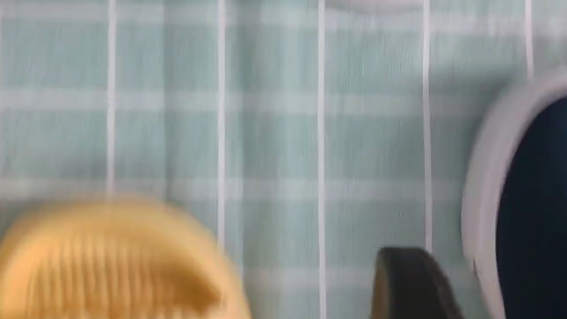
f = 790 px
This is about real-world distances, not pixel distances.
Going straight from point x=432, y=102 to point x=474, y=2 covers 2 in.
From the lens, point x=431, y=62 is about 14 in away.
Point x=535, y=56 appears at a camera distance of 14 in.
